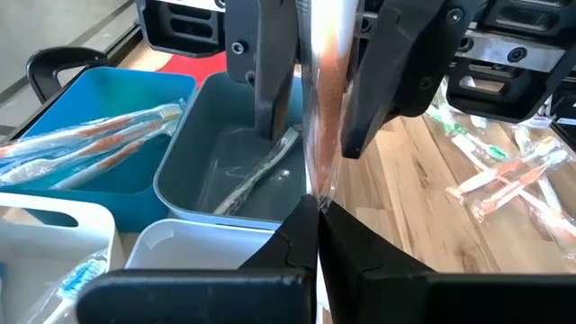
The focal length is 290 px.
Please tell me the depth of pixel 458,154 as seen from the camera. Looks like 40 centimeters.
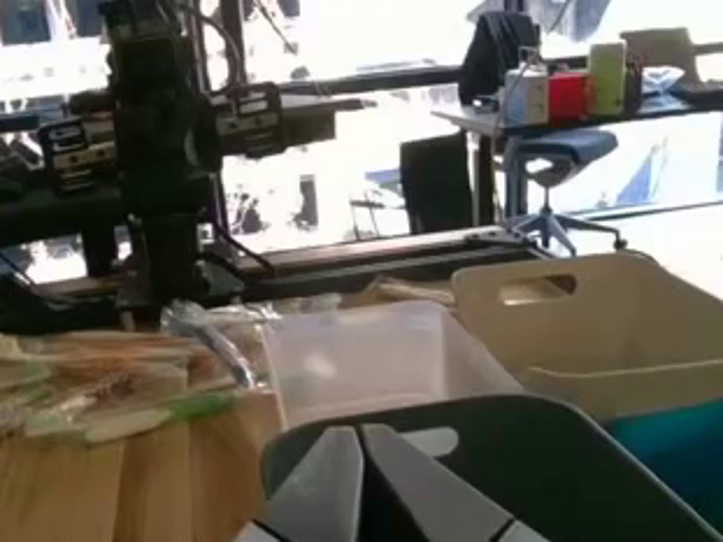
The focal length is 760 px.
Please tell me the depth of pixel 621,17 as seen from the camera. Looks like 385 centimeters.
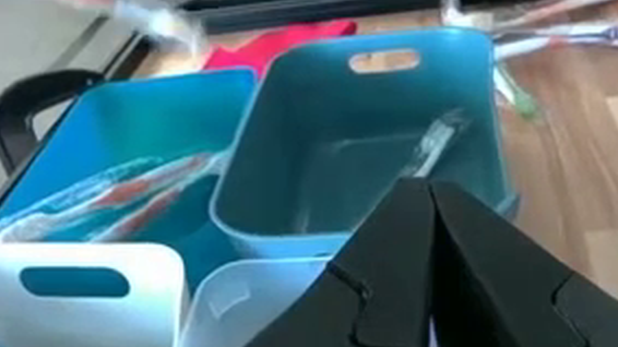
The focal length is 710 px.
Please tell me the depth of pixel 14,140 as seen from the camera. Looks like 60 centimeters.
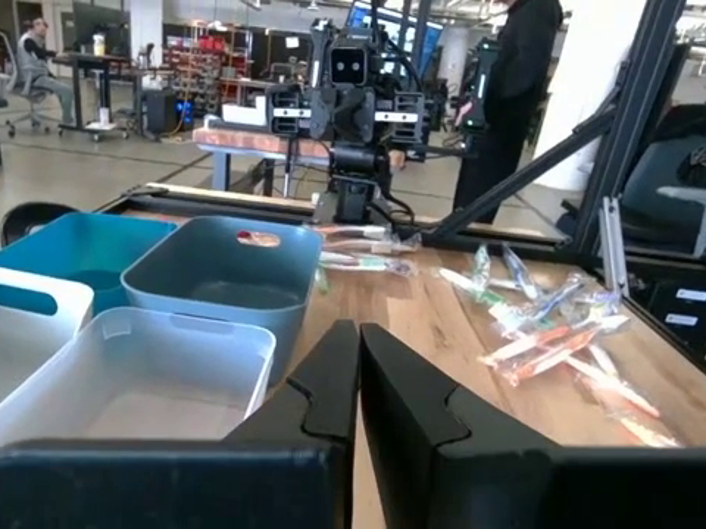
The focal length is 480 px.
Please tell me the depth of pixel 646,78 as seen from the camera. Looks like 72 centimeters.
